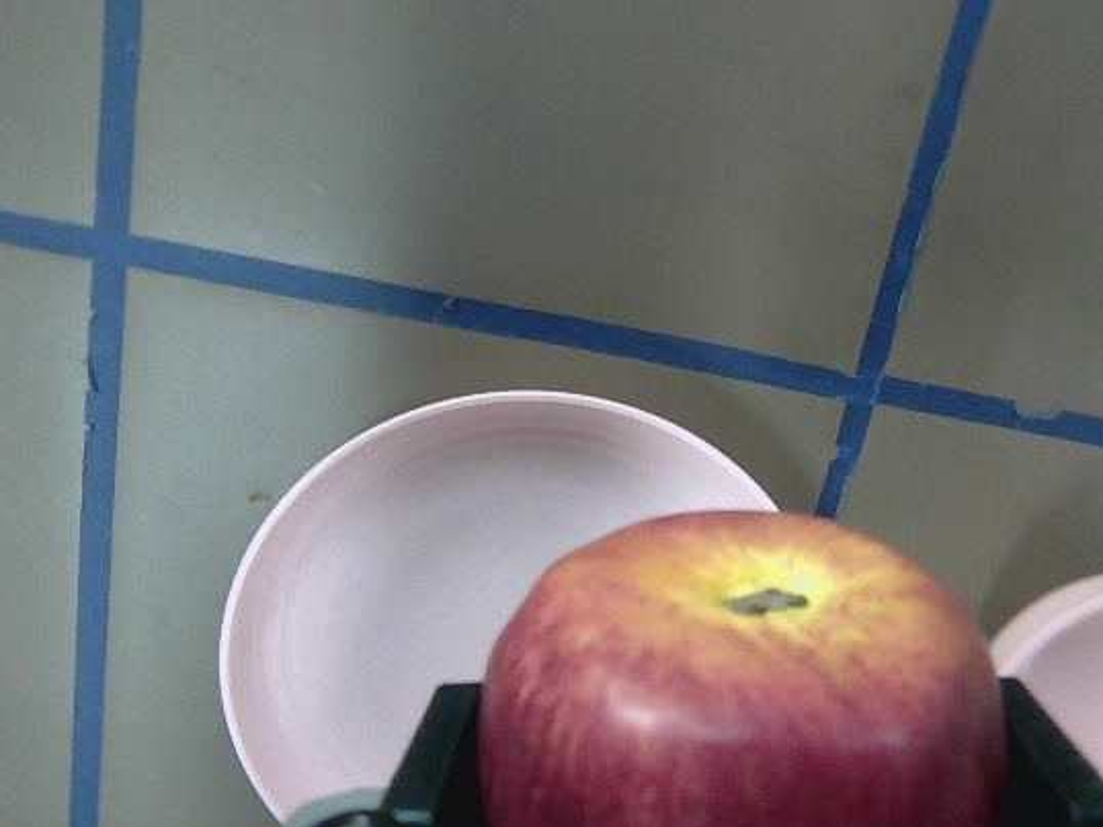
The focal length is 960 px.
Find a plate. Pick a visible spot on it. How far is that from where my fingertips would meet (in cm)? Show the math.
Where the fingertips would meet: pixel (725, 722), depth ≈ 15.9 cm
Plate: pixel (382, 575), depth ≈ 31.8 cm
Ahead = object depth - fingertip depth = 31.8 - 15.9 = 15.9 cm
Right of the fingertips ≈ -10.2 cm
Down from the fingertips ≈ -1.0 cm
Distance = √(ahead² + right² + down²) = √(15.9² + (-10.2)² + (-1.0)²) = 18.9 cm
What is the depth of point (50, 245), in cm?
28.5
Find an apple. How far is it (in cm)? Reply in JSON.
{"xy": [743, 723], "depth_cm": 11.3}
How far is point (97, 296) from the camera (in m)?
0.291
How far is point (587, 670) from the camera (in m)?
0.122
